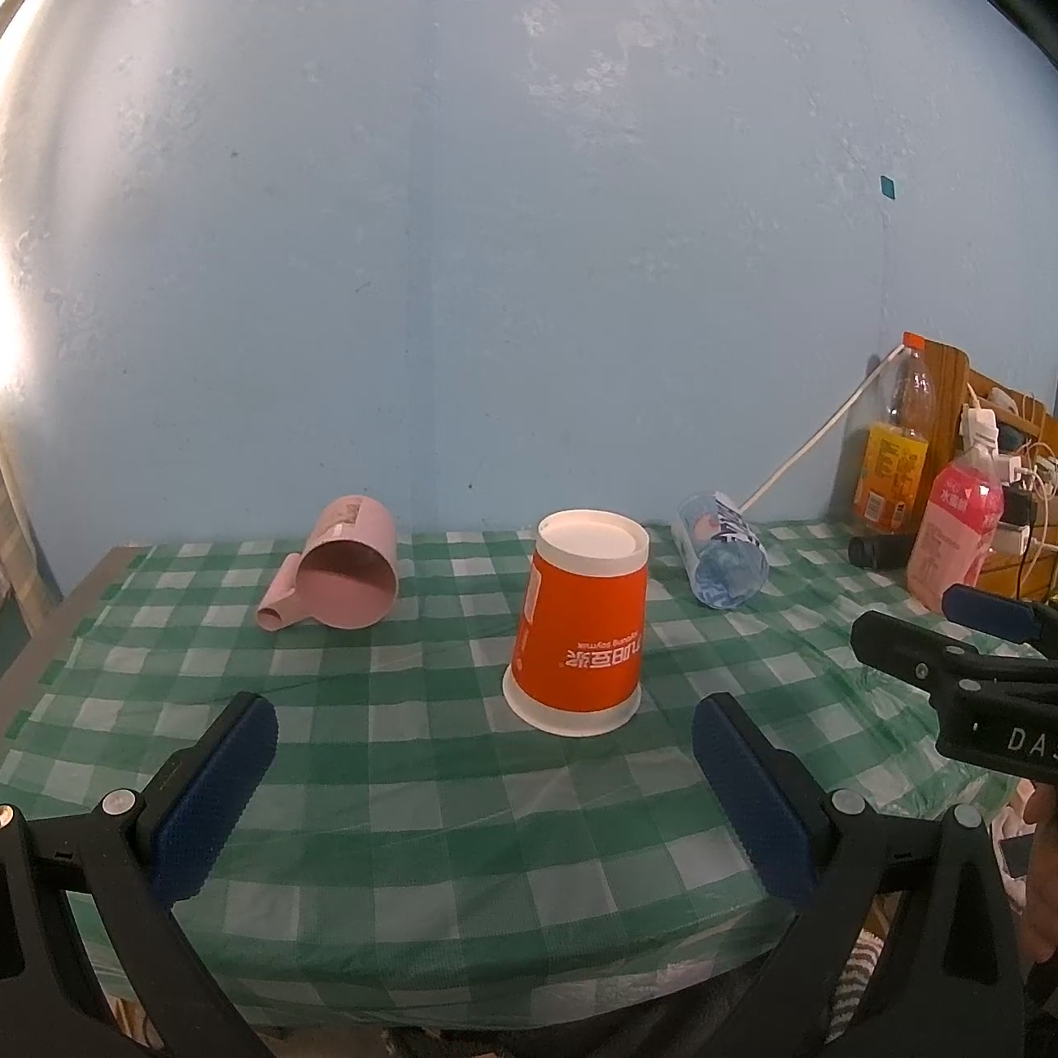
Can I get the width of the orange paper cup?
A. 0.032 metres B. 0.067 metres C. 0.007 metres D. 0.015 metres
B
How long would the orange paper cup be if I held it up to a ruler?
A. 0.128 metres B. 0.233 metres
A
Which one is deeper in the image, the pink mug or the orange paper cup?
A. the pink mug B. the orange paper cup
A
